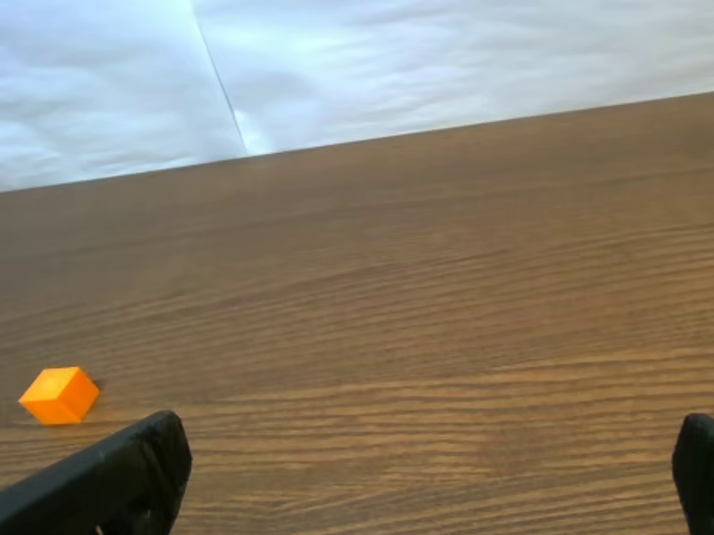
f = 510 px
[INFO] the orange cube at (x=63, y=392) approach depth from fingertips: 16.9 cm
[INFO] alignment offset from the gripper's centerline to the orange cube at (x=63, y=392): Left by 23.5 cm; down by 13.8 cm
